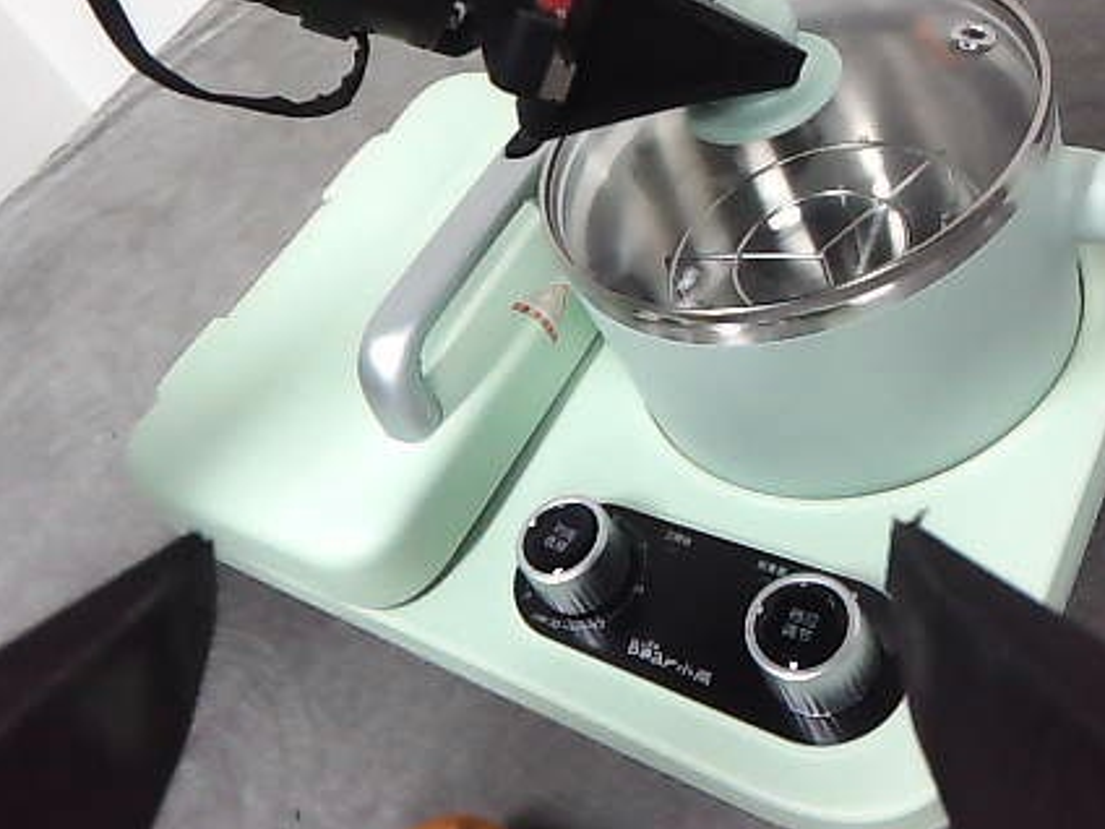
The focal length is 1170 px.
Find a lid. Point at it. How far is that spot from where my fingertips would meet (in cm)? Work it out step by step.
Where the fingertips would meet: pixel (559, 567), depth ≈ 12.3 cm
Lid: pixel (699, 238), depth ≈ 37.6 cm
Forward = object depth - fingertip depth = 37.6 - 12.3 = 25.3 cm
Right of the fingertips ≈ 4.7 cm
Down from the fingertips ≈ -4.5 cm
Total distance = sqrt(forward^2 + right^2 + down^2) = sqrt(25.3^2 + 4.7^2 + (-4.5)^2) = 26.1 cm
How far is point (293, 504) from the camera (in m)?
0.42
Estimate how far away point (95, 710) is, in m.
0.10
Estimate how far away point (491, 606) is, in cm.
39.6
